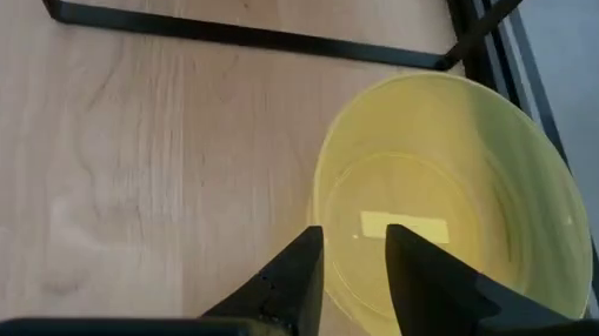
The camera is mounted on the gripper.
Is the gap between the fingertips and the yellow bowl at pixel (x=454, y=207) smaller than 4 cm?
No.

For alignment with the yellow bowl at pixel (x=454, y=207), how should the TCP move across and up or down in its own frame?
5.6 cm right, 2.3 cm down.

